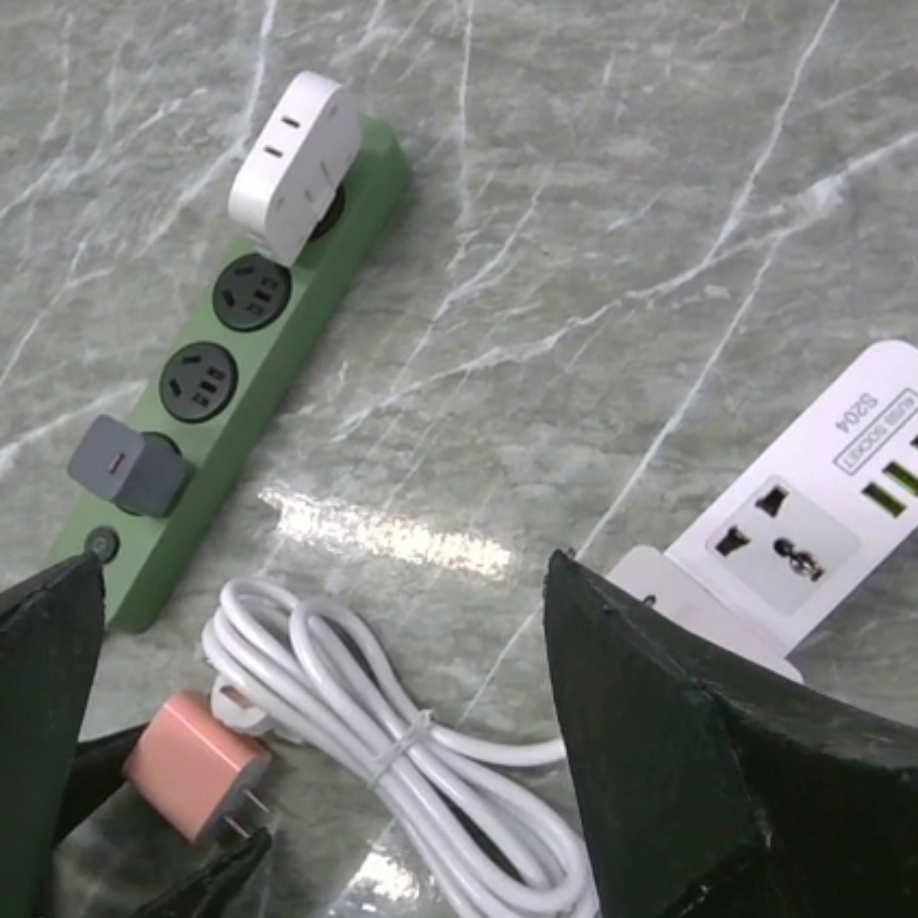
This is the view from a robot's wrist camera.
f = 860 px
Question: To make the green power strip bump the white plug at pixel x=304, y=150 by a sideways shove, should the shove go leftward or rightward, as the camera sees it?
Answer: rightward

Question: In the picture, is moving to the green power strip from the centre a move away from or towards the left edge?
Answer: towards

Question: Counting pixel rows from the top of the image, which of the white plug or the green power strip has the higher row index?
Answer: the green power strip

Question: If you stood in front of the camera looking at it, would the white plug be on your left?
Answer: no

